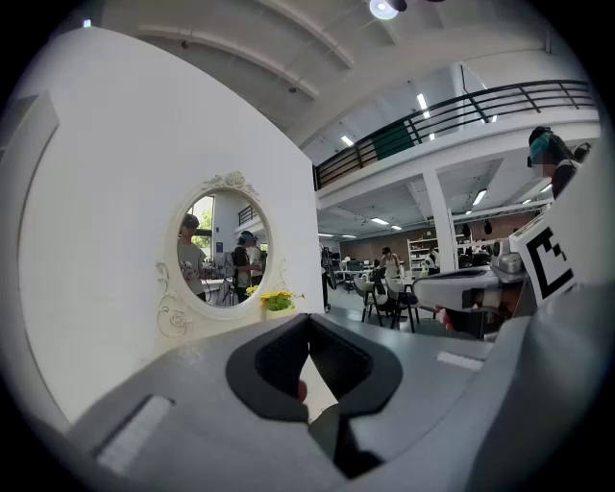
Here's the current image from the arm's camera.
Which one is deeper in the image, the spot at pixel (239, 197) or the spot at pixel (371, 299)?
spot at pixel (371, 299)

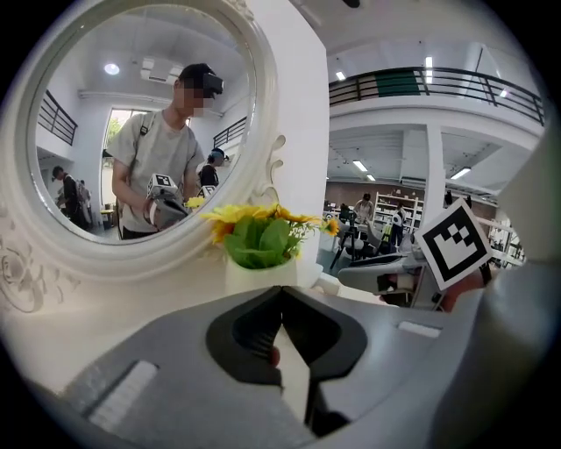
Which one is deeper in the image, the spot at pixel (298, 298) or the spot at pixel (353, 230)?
spot at pixel (353, 230)

